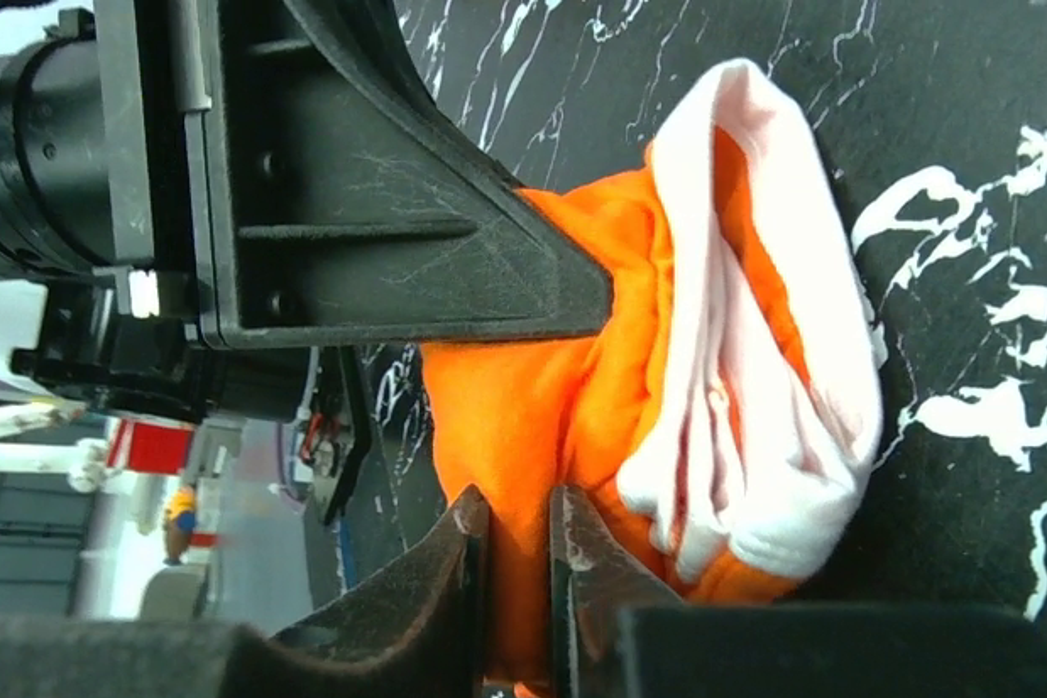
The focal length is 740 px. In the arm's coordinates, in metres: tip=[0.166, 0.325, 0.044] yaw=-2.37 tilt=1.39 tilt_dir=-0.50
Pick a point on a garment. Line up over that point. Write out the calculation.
Garment: at (701, 413)
Spot straight below the gripper: (659, 517)
Offset right in the picture ≈ 0.037 m
Offset up in the picture ≈ 0.010 m
Picture right, in the arm's axes = (cos(yaw), sin(yaw)) = (cos(-2.37), sin(-2.37)) = (-0.717, -0.697)
Picture up, in the arm's axes = (-sin(yaw), cos(yaw)) = (0.697, -0.717)
Move = offset right · picture right + offset up · picture up = 0.037 · (-0.717, -0.697) + 0.010 · (0.697, -0.717) = (-0.020, -0.033) m
New position = tip + move = (0.166, 0.325) + (-0.020, -0.033) = (0.146, 0.292) m
Length of the move = √((-0.020)² + (-0.033)²) = 0.039 m
Lined up before the move (within 0.02 m)? 0.039 ≥ 0.02, so no
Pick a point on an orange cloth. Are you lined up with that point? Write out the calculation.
Orange cloth: at (547, 406)
Spot straight below the gripper: (659, 517)
Offset right in the picture ≈ 0.011 m, ignoring height (the point only appears left of the landing spot because of the viewpoint)
Offset up in the picture ≈ 0.016 m
Picture right, in the arm's axes = (cos(yaw), sin(yaw)) = (cos(-2.37), sin(-2.37)) = (-0.717, -0.697)
Picture up, in the arm's axes = (-sin(yaw), cos(yaw)) = (0.697, -0.717)
Move = offset right · picture right + offset up · picture up = 0.011 · (-0.717, -0.697) + 0.016 · (0.697, -0.717) = (0.003, -0.019) m
New position = tip + move = (0.166, 0.325) + (0.003, -0.019) = (0.169, 0.306) m
Length of the move = √(0.003² + (-0.019)²) = 0.019 m
Lined up (within 0.02 m)? 0.019 < 0.02, so yes
